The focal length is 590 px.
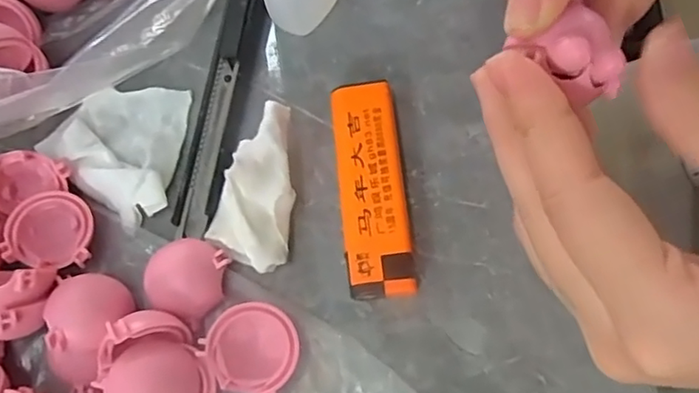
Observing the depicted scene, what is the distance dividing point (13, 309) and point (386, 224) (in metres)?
0.128

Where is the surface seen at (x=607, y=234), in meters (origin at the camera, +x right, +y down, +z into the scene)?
(0.061, 0.009, 0.139)

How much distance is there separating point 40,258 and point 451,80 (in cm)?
17.0

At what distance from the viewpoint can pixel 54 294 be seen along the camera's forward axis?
203 millimetres

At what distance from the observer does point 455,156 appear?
22.3 cm

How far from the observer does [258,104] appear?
0.237 m

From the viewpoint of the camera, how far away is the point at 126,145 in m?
0.236

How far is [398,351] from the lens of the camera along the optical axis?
0.202 m

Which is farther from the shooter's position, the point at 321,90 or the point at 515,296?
the point at 321,90

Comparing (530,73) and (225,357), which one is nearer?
(530,73)

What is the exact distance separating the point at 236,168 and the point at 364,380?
0.084 meters

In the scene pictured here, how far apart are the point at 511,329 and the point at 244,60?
0.147 meters

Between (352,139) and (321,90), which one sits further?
(321,90)

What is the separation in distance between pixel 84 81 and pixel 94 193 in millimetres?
44

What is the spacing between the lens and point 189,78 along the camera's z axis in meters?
0.246

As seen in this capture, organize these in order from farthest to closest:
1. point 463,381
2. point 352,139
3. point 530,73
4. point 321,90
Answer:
point 321,90, point 352,139, point 463,381, point 530,73

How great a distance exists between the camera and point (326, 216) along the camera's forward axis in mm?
220

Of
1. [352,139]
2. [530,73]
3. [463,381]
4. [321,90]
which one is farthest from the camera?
[321,90]

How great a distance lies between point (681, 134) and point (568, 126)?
32 mm

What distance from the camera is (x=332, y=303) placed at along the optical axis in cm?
21.0

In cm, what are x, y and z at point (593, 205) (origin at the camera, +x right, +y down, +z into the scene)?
(5.8, 0.2, 14.0)

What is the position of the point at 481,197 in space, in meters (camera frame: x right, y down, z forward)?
(0.049, 0.000, 0.216)

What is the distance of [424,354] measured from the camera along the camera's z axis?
201 millimetres
